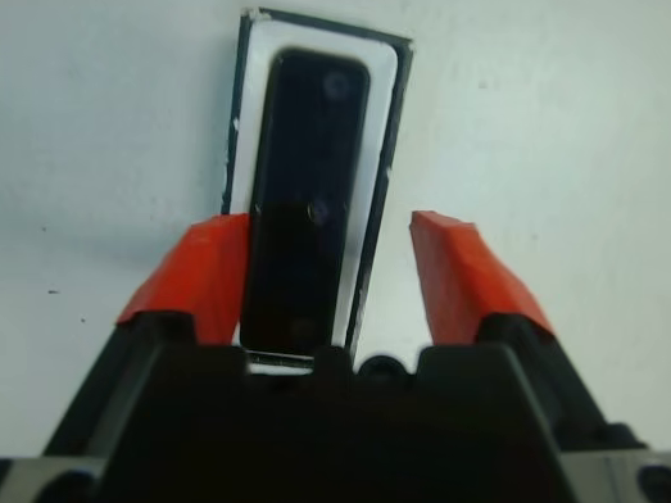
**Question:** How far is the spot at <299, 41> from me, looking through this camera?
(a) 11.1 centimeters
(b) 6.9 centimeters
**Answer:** a

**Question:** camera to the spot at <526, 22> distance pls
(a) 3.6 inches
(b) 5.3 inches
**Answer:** b

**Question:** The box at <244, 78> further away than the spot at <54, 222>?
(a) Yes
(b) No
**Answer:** b

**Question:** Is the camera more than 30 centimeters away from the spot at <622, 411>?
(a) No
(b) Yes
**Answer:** a

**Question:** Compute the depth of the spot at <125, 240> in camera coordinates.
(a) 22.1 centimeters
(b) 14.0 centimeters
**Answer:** b

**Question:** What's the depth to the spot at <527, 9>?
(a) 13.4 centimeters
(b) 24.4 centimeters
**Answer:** a

